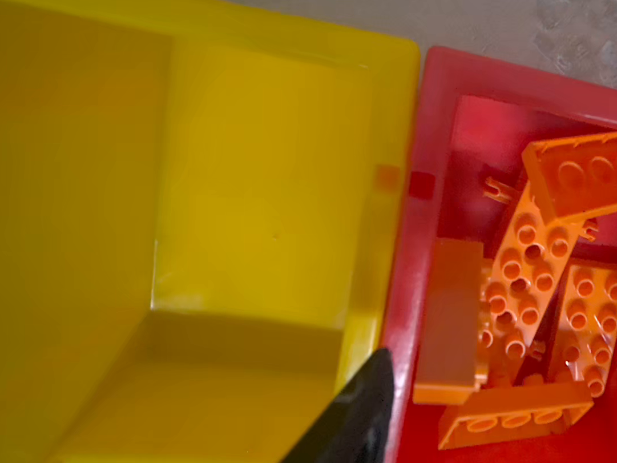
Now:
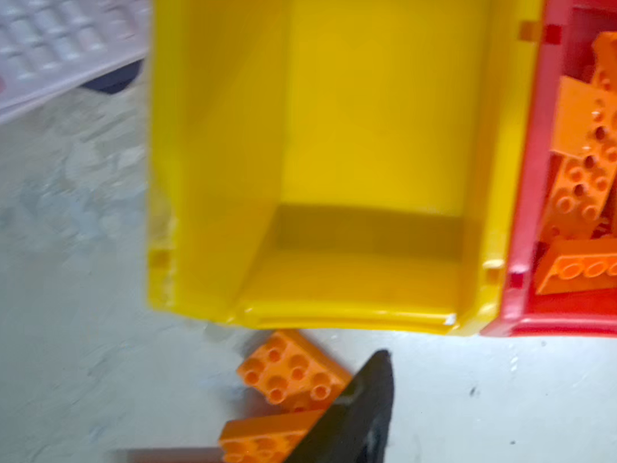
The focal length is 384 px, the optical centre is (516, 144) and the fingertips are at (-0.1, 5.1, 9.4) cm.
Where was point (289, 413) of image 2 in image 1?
out of view
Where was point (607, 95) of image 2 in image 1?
[538, 214]
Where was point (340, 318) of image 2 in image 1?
out of view
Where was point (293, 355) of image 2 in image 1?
out of view
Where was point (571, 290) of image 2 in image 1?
[486, 442]
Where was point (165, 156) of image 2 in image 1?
out of view
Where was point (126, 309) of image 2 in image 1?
out of view
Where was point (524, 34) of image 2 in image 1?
[384, 181]
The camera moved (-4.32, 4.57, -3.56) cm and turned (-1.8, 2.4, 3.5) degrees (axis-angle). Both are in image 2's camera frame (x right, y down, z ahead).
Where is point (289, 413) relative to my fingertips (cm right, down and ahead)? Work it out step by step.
In image 1: out of view, so can't triangulate
Depth ~ 21.5 cm
Right of the camera ~ -12.7 cm
Down from the camera ~ 14.1 cm
Offset = (right, down, depth) - fingertips = (-12.7, 14.1, 21.5) - (-0.1, 5.1, 9.4) = (-12.6, 9.0, 12.1) cm
Would closing now pinch that exact spot? no
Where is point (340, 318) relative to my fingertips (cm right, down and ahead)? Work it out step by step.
In image 1: out of view, so can't triangulate
Depth ~ 18.2 cm
Right of the camera ~ -8.3 cm
Down from the camera ~ 7.7 cm
Offset = (right, down, depth) - fingertips = (-8.3, 7.7, 18.2) - (-0.1, 5.1, 9.4) = (-8.2, 2.6, 8.8) cm
Would closing now pinch that exact spot? no
